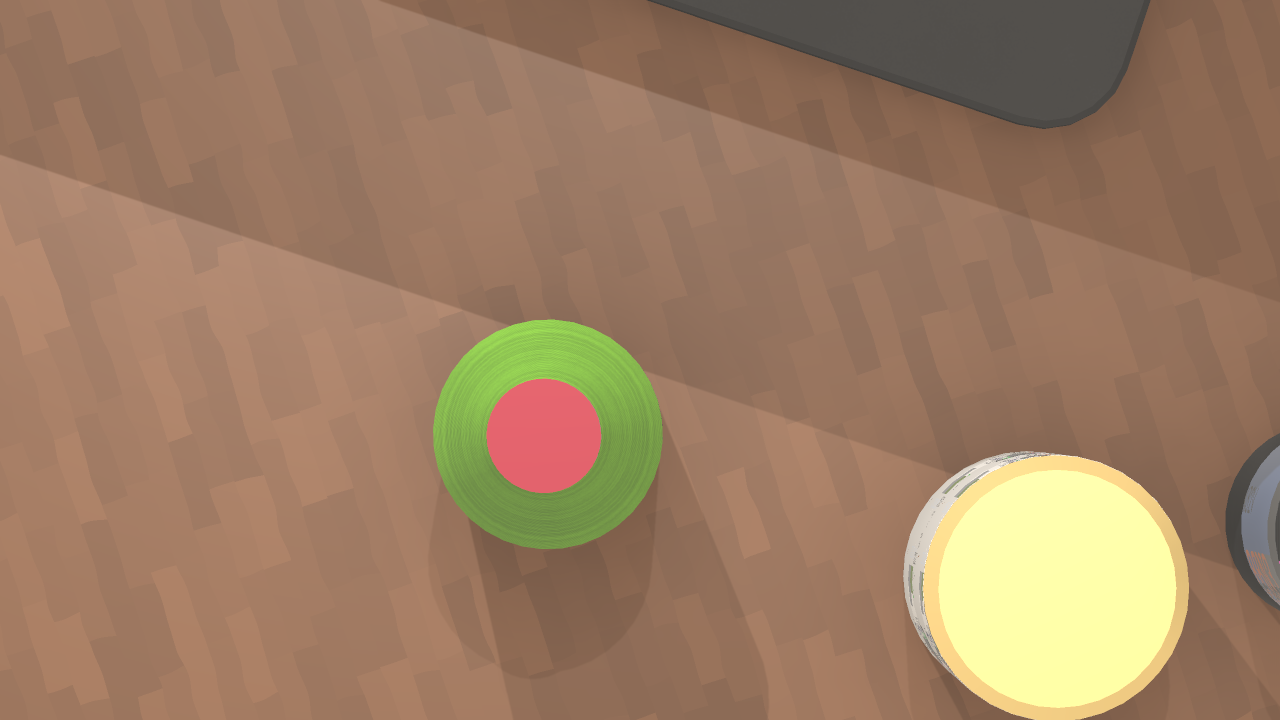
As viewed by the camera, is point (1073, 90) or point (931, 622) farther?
point (1073, 90)

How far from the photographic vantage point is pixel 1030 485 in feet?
4.415

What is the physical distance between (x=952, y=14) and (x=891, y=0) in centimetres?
1.9

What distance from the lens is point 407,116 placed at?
4.779 ft

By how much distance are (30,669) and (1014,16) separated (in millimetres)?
353

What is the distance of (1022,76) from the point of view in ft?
4.746

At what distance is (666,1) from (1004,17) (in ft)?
0.331

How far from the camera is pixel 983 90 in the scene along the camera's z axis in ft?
4.746

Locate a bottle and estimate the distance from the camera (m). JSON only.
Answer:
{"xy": [547, 434], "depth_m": 1.270}

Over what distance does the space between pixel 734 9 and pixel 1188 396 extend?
0.179 metres

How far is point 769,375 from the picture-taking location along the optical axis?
145.6 centimetres

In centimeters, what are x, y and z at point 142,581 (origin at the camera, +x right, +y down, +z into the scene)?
(-14.9, 6.6, 145.5)

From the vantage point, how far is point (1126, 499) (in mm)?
1346

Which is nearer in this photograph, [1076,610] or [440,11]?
[1076,610]

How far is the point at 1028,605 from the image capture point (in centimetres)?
134.5

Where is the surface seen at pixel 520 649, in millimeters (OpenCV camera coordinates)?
(-36, 87, 1455)

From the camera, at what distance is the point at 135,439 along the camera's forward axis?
145.6 cm

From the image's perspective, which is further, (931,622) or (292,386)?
(292,386)
